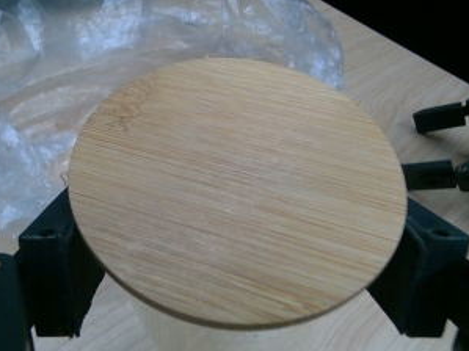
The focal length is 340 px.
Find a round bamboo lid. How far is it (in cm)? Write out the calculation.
Pixel: (239, 191)
Endpoints: (71, 193), (405, 193)
Span in pixels = 405 - 71 = 334 px
Actual span ≈ 6.9 cm
Depth = focal length · actual span / span in pixels = 340 · 6.9 / 334 = 7.0 cm
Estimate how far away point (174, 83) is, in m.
0.09
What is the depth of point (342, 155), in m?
0.08
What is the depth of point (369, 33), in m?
0.47
